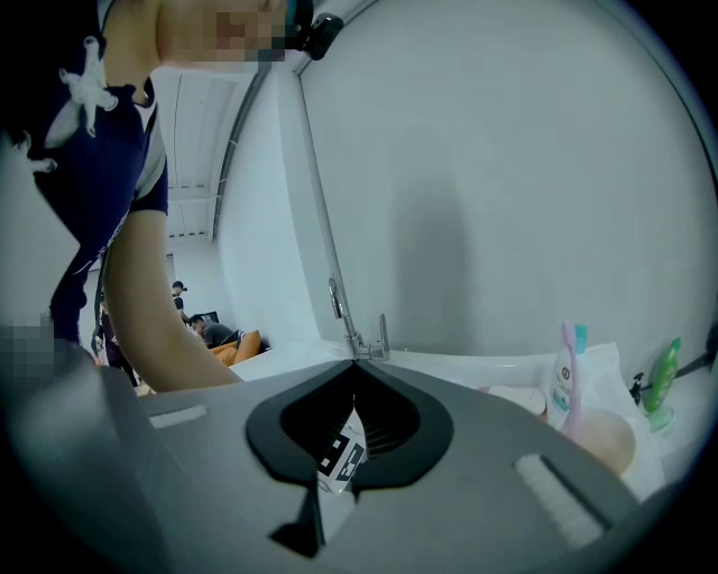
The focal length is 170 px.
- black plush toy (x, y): Not in view
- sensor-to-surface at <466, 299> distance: 429 mm
